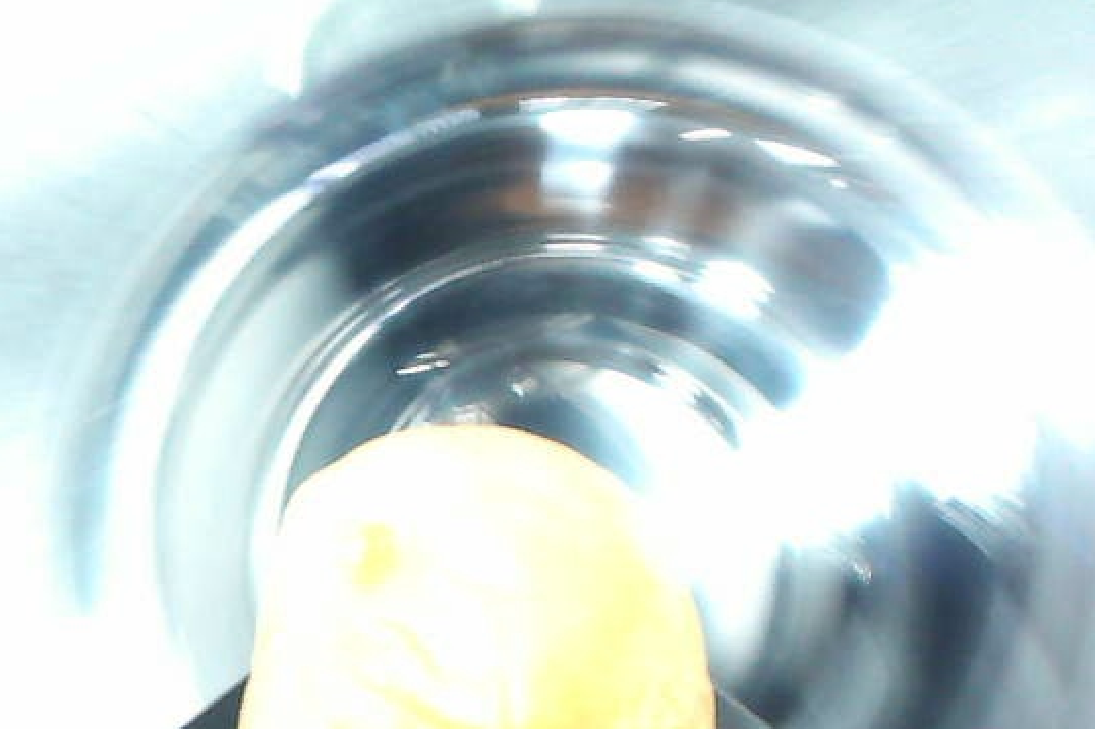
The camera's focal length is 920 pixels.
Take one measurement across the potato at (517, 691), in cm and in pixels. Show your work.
Physical size ≈ 5.0 cm
Edge pixels: (245, 691), (713, 691)
Size in pixels = 713 - 245 = 468 px
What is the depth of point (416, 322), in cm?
31.3
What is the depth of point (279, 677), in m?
0.09
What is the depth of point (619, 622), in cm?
9.3
